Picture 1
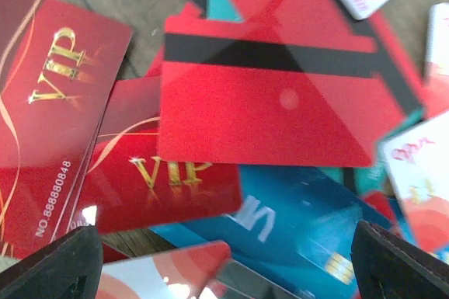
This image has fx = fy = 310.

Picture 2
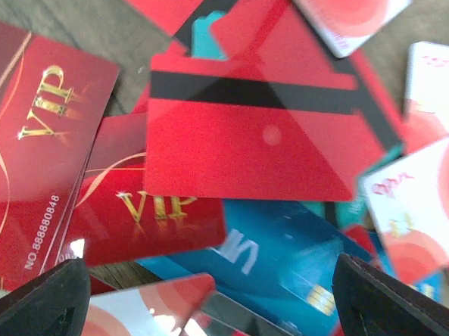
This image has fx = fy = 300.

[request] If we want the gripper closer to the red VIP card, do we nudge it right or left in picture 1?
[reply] left
